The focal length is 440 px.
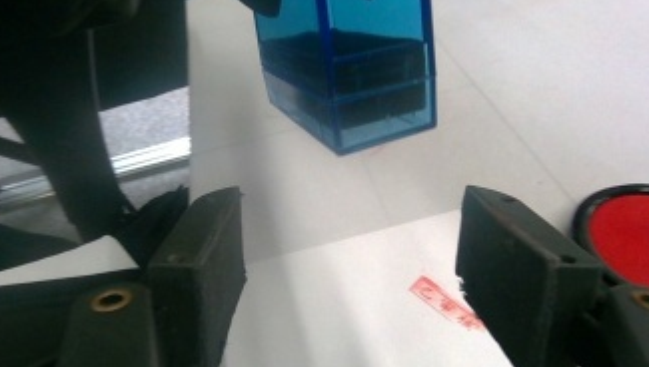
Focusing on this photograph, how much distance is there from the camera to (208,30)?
39.9 cm

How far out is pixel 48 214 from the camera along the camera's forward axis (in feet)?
4.022

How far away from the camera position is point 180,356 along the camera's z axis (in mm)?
71

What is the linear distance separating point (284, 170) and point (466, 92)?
0.133 metres

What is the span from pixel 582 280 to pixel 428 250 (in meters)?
0.146

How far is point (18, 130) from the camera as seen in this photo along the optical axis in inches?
15.02

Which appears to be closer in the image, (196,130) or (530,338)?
(530,338)

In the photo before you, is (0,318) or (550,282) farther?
(0,318)

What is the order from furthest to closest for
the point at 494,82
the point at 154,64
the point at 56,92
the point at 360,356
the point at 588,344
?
the point at 154,64 > the point at 56,92 > the point at 494,82 > the point at 360,356 > the point at 588,344

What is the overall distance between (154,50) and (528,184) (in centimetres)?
111.6

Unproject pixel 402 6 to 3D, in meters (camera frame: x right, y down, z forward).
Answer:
(0.015, -0.034, 0.084)

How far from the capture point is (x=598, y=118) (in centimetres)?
26.0

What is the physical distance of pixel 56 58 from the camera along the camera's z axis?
0.347 metres

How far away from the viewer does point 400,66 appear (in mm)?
83

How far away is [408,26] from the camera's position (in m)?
0.083

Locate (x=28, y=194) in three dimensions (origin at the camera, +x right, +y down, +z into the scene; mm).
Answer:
(-892, 33, 1277)

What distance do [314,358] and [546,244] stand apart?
13.4 cm

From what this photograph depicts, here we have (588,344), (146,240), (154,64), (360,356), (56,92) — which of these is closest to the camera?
(588,344)

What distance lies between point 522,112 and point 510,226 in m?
0.217

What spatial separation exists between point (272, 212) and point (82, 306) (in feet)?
0.595

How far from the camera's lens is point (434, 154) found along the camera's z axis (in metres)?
0.258

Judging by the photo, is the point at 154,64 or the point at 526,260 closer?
the point at 526,260

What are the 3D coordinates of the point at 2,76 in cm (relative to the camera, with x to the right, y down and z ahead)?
(-25.6, -8.5, 33.8)
